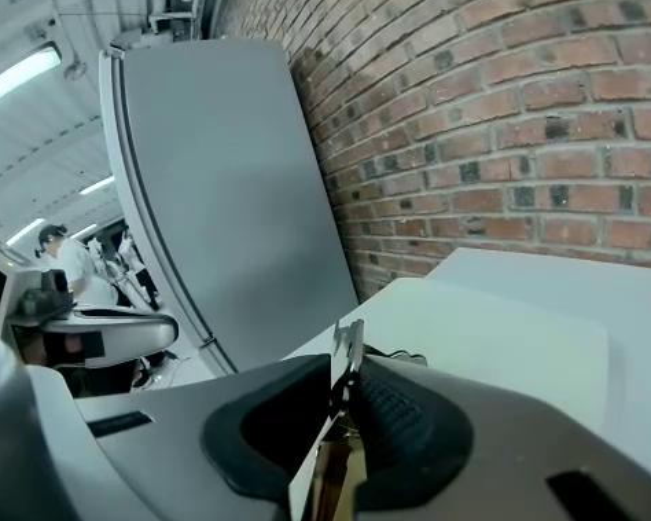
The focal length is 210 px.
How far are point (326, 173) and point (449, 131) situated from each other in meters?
0.468

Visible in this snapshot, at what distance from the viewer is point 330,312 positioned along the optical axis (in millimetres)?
728

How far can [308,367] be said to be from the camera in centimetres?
9.4

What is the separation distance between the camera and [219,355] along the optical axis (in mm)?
527

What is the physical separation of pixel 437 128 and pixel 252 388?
0.501 meters

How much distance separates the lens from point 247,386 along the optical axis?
0.234 ft

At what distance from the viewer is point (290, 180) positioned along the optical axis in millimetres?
587

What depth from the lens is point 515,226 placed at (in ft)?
1.001

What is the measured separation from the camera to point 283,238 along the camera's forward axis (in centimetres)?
59.9

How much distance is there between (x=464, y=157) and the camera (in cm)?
33.3

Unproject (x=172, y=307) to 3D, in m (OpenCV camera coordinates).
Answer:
(-0.377, 0.116, 0.446)

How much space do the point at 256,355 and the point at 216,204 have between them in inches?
17.59

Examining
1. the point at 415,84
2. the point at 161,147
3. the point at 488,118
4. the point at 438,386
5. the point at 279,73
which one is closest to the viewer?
the point at 438,386

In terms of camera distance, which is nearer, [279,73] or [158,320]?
[158,320]

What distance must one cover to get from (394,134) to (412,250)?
0.319 m

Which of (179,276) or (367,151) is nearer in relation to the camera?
(179,276)

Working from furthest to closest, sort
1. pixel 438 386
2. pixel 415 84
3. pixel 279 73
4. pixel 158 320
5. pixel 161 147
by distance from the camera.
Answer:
pixel 279 73 → pixel 161 147 → pixel 415 84 → pixel 158 320 → pixel 438 386

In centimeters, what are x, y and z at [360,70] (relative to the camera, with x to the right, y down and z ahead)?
(8.3, -49.1, 41.3)

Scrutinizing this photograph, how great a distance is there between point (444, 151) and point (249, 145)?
0.491m

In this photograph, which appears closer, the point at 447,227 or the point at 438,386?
the point at 438,386

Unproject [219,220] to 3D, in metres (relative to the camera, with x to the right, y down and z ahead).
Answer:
(-0.273, -0.100, 0.496)

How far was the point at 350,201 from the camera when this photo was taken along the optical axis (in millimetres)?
680

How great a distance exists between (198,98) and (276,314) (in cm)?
64.3
